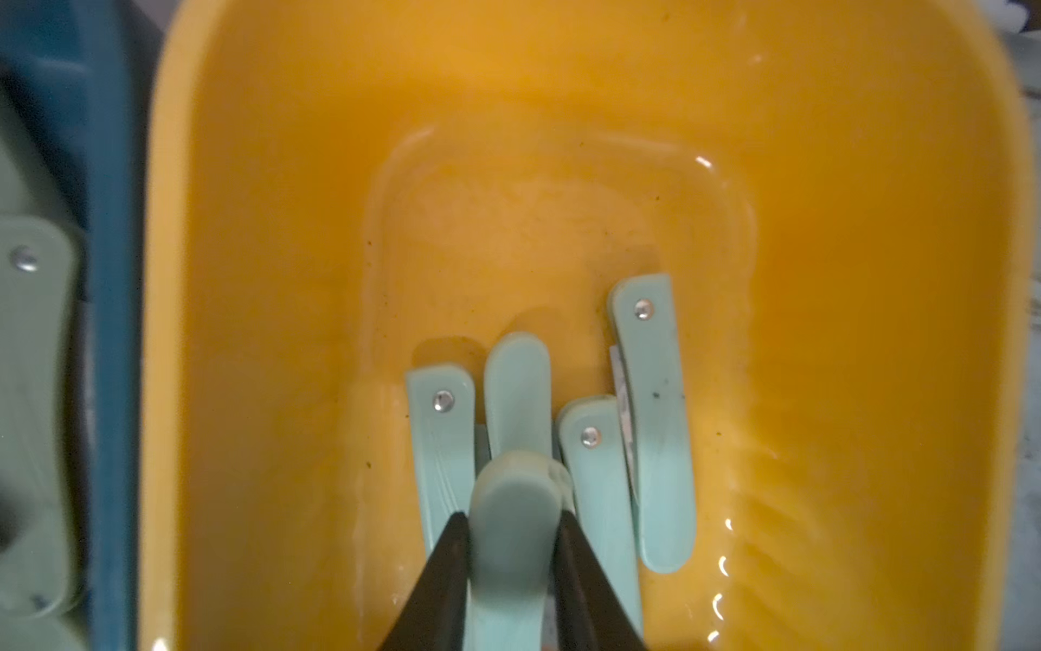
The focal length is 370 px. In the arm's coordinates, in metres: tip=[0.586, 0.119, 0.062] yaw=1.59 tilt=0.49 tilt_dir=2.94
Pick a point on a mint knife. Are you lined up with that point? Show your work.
Mint knife: pixel (509, 484)
Where the gripper would land: (514, 532)
Offset right in the picture ≈ -0.003 m
Offset up in the picture ≈ 0.017 m
Picture right, in the arm's axes = (cos(yaw), sin(yaw)) = (cos(1.59), sin(1.59)) = (-0.019, 1.000)
Picture up, in the arm's axes = (-sin(yaw), cos(yaw)) = (-1.000, -0.019)
Move = offset right × picture right + offset up × picture up = -0.003 × (-0.019, 1.000) + 0.017 × (-1.000, -0.019) = (-0.017, -0.003) m
New position = tip + move = (0.586, 0.119) + (-0.017, -0.003) = (0.569, 0.116) m
Distance to move = √((-0.017)² + (-0.003)²) = 0.017 m
Lined up (within 0.02 m)? 0.017 < 0.02, so yes
